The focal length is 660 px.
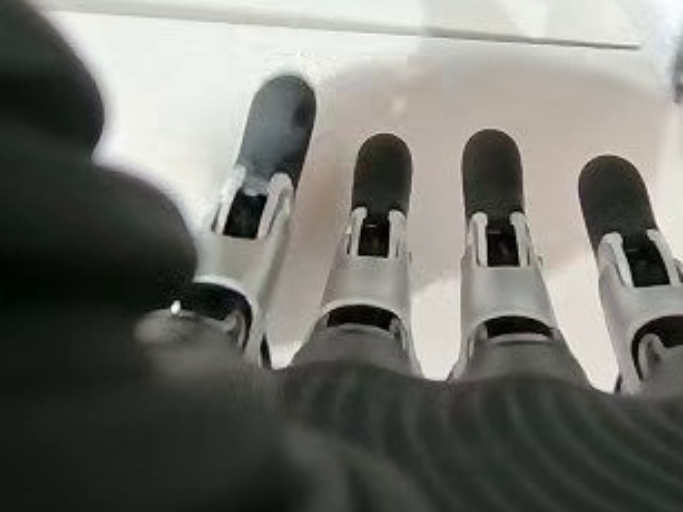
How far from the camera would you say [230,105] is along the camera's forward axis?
0.484ft

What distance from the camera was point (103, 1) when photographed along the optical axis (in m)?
0.133

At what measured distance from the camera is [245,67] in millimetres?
156

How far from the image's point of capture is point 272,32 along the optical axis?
16.8 cm

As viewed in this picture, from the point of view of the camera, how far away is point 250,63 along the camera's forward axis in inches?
6.20

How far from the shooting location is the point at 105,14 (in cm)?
13.2

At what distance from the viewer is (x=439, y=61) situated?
0.229 meters

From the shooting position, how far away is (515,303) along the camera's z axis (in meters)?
0.096
